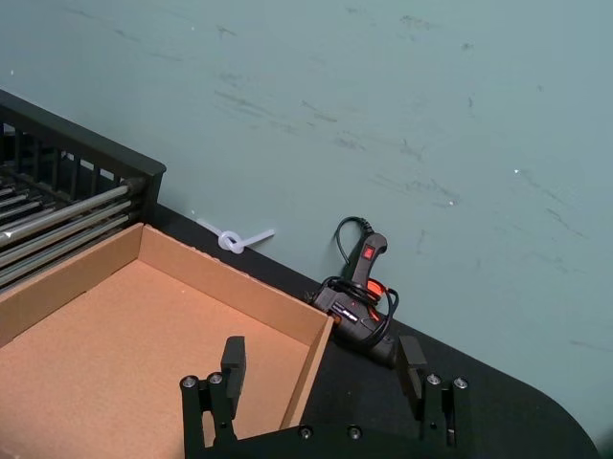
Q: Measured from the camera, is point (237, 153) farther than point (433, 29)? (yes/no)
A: Yes
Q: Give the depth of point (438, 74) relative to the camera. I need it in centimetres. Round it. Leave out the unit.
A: 33
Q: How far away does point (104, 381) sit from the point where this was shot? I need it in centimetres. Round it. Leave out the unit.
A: 25
